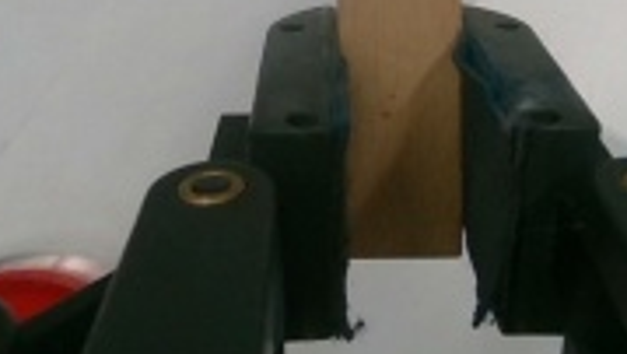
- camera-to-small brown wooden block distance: 10.4 centimeters
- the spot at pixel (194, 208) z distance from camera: 7.5 centimeters
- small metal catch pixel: no small metal catch in view
